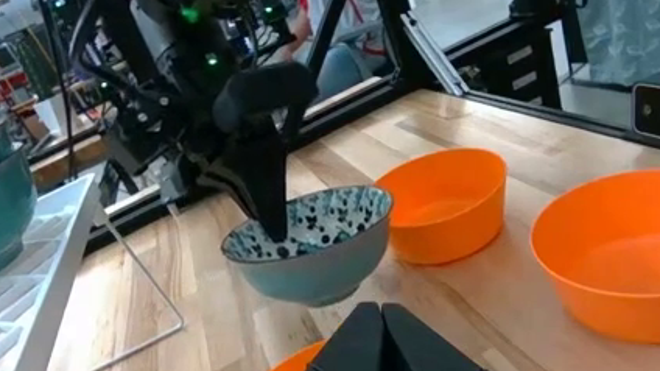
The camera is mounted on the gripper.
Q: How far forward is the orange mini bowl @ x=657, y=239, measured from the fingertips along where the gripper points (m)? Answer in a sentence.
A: Measured along the approach axis, the fingertips are short of the orange mini bowl @ x=657, y=239 by 0.212 m.
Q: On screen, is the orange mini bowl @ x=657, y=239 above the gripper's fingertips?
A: Yes.
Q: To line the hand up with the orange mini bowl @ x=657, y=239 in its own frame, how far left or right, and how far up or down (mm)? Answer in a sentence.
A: The sideways and vertical offset from the gripper's axis to the orange mini bowl @ x=657, y=239 is 195 mm to the right and 54 mm down.
